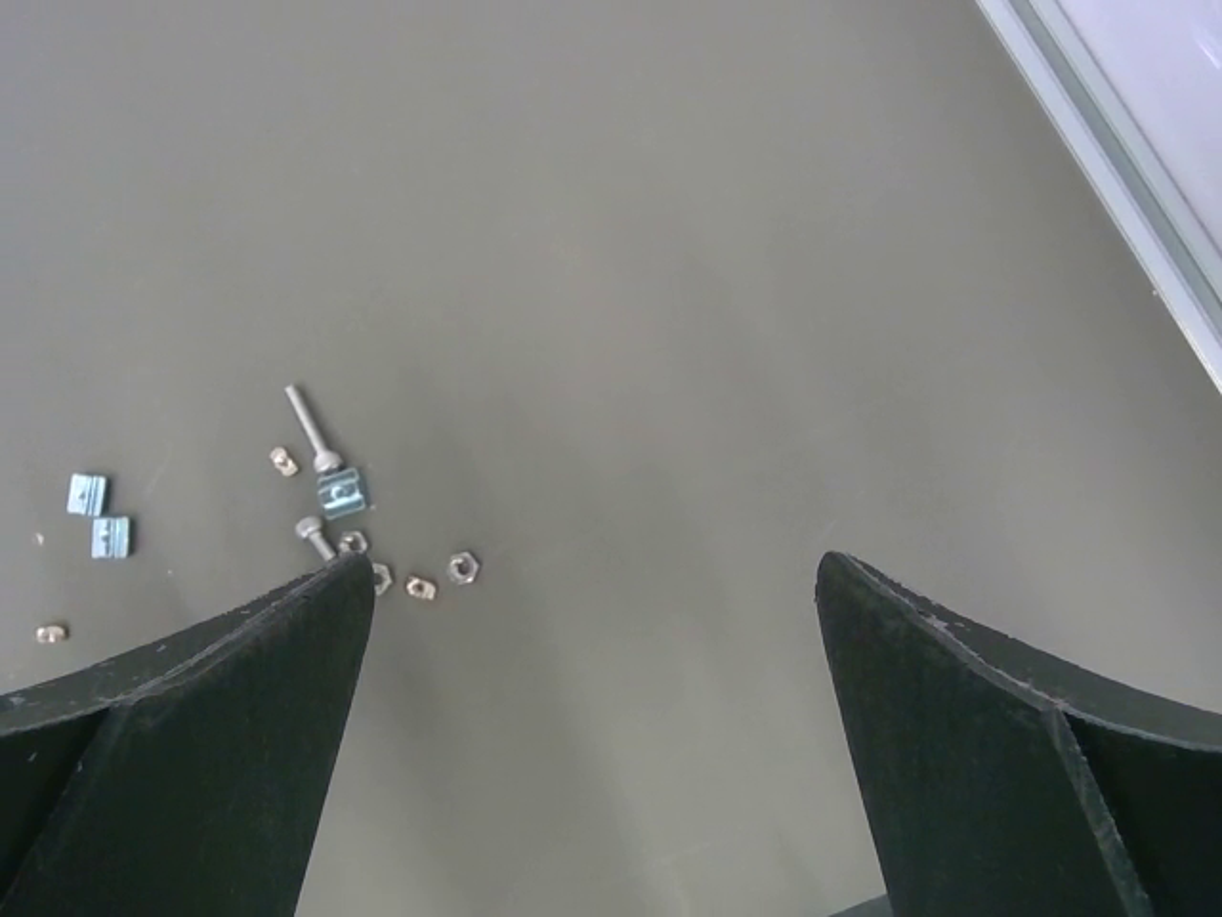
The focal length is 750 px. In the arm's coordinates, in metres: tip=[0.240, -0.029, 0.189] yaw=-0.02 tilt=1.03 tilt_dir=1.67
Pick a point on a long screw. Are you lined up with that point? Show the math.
Long screw: at (310, 426)
Spot straight below the gripper: (675, 571)
Offset right in the image ≈ -0.172 m
Offset up in the image ≈ 0.067 m
Image right, in the arm's axes = (cos(yaw), sin(yaw)) = (cos(-0.02), sin(-0.02)) = (1.000, -0.020)
Image up, in the arm's axes = (-sin(yaw), cos(yaw)) = (0.020, 1.000)
Move = offset right × image right + offset up × image up = -0.172 × (1.000, -0.020) + 0.067 × (0.020, 1.000) = (-0.171, 0.070) m
Target = tip + move = (0.240, -0.029) + (-0.171, 0.070) = (0.069, 0.041) m
Distance to move = √((-0.171)² + 0.070²) = 0.185 m
Lined up (within 0.02 m)? 0.185 ≥ 0.02, so no
